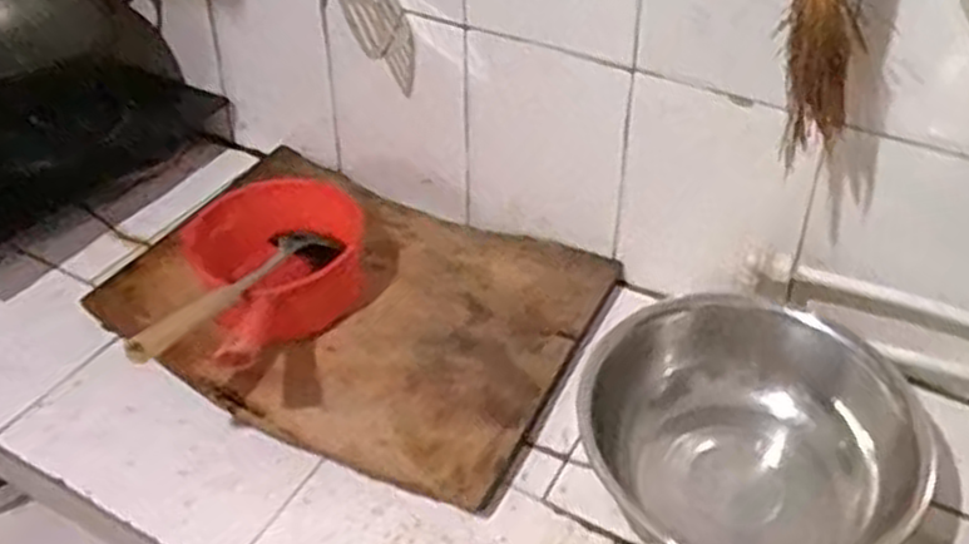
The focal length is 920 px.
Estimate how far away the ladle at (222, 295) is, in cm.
92.4
